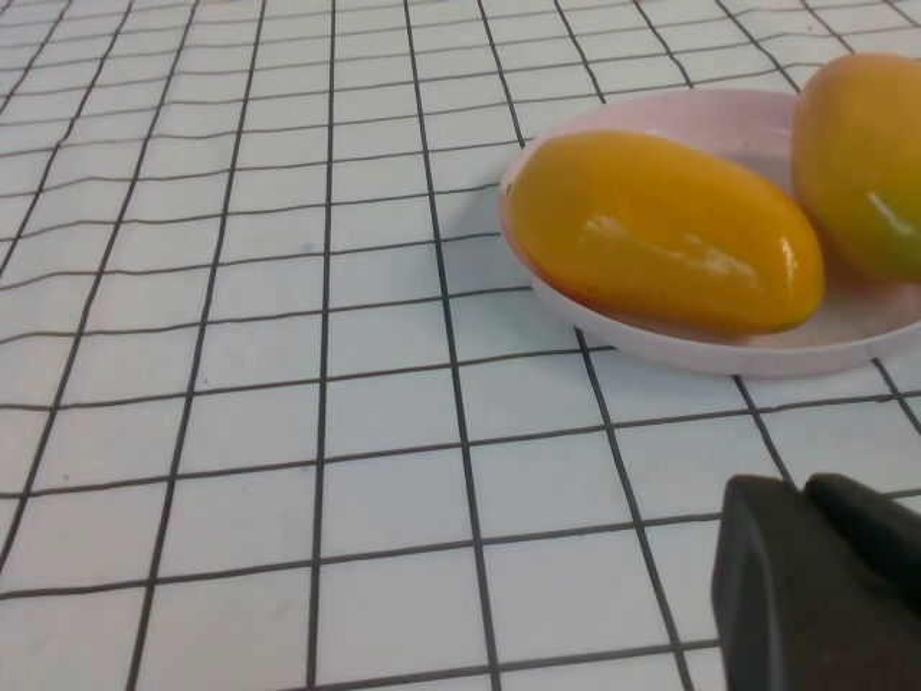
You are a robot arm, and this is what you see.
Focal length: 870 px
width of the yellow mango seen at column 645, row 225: 6.4 cm
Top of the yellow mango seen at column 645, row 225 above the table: 5.6 cm
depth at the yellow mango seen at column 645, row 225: 29.0 cm
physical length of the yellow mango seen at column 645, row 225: 11.2 cm
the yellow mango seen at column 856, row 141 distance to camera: 30.3 cm
